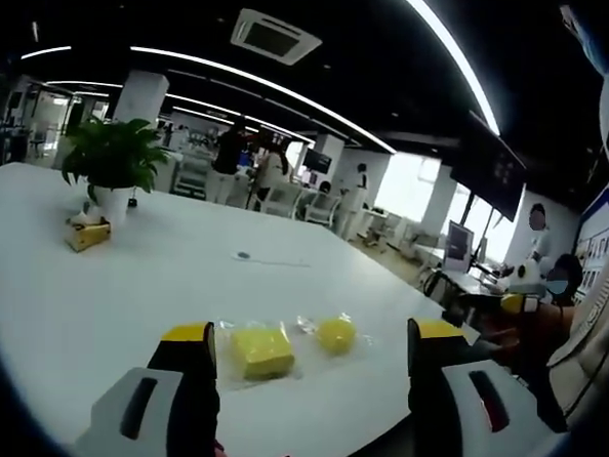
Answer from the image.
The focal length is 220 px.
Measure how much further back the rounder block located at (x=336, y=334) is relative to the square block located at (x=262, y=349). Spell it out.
ninety-four millimetres

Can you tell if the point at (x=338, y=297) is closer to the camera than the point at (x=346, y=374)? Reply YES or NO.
NO

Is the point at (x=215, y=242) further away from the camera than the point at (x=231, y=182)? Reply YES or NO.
NO

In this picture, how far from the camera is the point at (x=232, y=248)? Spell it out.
six hundred eighty-eight millimetres

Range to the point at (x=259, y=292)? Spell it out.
five hundred seven millimetres

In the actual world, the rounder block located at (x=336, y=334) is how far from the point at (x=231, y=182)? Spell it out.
two thousand seven hundred eighty-six millimetres

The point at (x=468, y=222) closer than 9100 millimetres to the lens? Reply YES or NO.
YES

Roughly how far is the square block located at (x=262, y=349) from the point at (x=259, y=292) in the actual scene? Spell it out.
two hundred twenty-five millimetres

